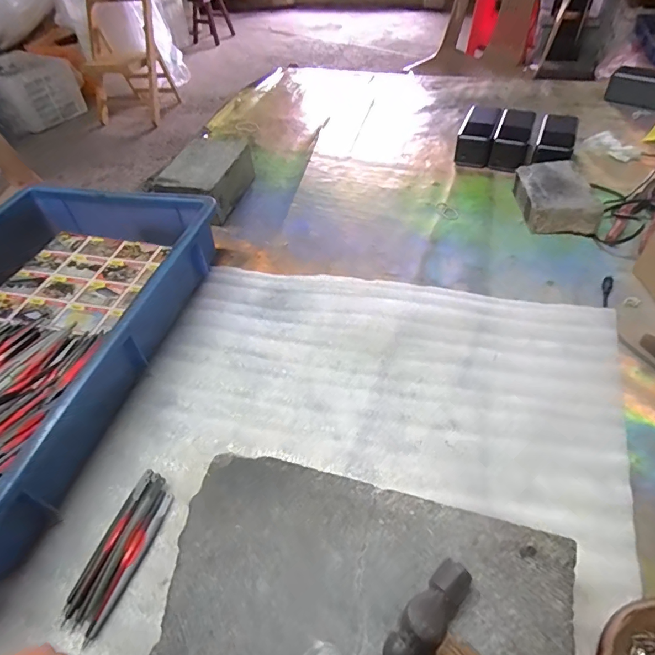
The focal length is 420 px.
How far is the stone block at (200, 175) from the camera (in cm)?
64.9
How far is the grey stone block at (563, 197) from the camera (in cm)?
59.4
